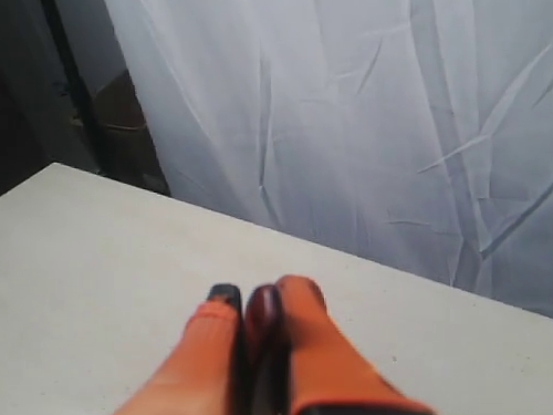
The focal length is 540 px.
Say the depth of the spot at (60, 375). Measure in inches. 17.6
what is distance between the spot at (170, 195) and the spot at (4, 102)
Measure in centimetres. 93.2
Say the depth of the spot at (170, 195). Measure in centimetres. 84.8
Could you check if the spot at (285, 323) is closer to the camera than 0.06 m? nope
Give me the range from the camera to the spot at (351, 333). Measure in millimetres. 439
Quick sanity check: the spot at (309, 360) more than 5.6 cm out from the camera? yep
